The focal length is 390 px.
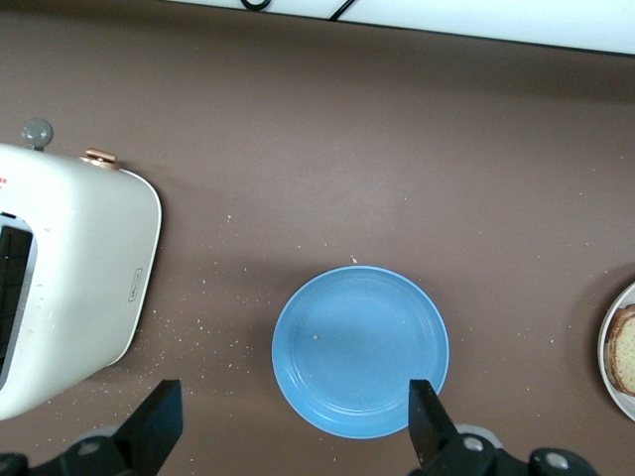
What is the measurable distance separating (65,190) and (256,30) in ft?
0.92

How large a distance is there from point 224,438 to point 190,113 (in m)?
0.39

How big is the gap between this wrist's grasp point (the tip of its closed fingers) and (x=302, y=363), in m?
0.30

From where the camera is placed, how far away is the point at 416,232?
448mm

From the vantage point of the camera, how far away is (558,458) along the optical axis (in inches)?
3.71

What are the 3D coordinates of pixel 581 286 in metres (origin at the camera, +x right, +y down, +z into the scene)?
(0.306, 0.051, 0.447)

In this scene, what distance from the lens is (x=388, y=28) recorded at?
0.44 metres

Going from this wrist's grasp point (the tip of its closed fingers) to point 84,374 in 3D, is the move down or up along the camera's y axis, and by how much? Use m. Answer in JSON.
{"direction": "down", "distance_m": 0.067}

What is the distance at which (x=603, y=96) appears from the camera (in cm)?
43.7

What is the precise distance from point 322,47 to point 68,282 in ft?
1.17

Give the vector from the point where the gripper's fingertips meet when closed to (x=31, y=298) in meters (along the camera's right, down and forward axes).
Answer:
(-0.213, -0.019, 0.129)

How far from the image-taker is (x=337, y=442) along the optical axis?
46.2cm

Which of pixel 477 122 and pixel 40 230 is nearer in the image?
pixel 40 230

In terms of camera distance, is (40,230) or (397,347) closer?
(40,230)

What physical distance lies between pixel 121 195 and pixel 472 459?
0.36m

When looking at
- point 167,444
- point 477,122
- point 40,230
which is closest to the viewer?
point 167,444

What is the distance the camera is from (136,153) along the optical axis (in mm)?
450

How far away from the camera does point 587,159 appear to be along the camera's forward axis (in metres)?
0.44

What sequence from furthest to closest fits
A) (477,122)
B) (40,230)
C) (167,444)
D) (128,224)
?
1. (477,122)
2. (128,224)
3. (40,230)
4. (167,444)

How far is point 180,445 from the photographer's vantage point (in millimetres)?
466

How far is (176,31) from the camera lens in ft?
1.45

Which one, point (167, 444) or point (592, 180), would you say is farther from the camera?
point (592, 180)

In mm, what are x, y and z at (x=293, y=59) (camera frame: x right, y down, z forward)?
(-32, -212, 442)

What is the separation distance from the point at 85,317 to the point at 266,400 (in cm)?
22.6

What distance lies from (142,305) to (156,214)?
115 millimetres

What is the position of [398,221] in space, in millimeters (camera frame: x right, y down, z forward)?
(90, -24, 448)

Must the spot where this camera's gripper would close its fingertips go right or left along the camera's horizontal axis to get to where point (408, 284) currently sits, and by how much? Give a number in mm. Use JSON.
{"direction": "right", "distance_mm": 107}
